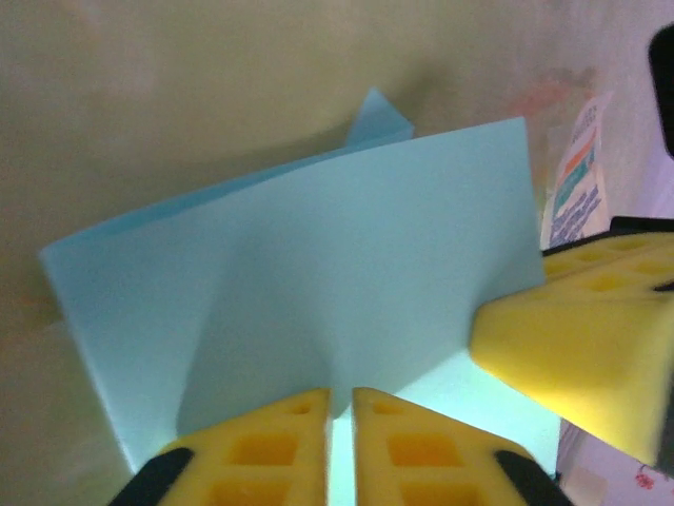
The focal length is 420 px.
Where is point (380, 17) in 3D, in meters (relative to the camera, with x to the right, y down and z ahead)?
(0.010, -0.052, 0.090)

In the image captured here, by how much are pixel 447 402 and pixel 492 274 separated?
0.035 metres

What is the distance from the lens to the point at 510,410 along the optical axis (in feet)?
0.395

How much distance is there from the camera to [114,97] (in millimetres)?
55

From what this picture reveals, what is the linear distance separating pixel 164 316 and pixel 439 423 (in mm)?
49

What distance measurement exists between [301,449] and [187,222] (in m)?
0.040

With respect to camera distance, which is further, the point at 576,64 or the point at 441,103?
the point at 576,64

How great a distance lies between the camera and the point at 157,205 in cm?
6.2

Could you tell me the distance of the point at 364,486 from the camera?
2.19 inches

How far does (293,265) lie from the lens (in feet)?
0.252

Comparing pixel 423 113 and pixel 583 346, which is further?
pixel 423 113

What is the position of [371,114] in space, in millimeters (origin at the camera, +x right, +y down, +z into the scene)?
(8, -32, 95)

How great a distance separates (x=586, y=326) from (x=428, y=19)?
81 mm

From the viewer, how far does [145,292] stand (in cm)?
6.1

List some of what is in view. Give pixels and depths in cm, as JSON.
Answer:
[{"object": "paper", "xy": [317, 242], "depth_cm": 8.0}, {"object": "small printed card", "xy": [574, 179], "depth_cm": 22.6}]

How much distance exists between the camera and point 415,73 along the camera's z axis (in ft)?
0.341

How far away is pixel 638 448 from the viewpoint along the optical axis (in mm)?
82

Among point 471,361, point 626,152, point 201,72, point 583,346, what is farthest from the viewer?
point 626,152
